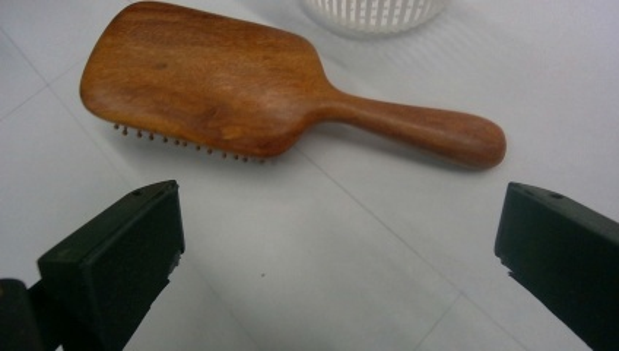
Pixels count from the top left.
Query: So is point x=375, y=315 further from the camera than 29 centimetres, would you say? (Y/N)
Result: N.
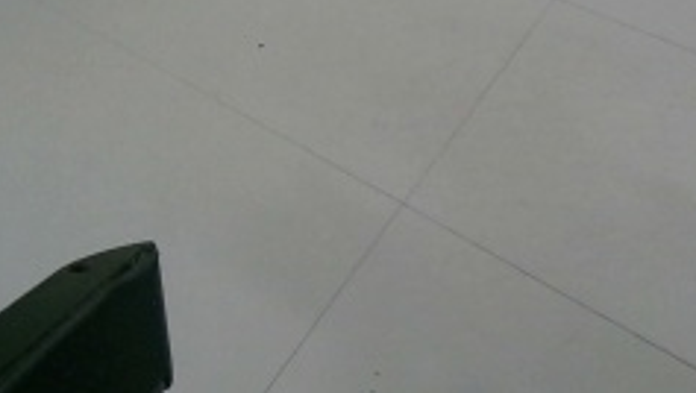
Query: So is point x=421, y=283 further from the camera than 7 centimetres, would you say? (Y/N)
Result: Y.
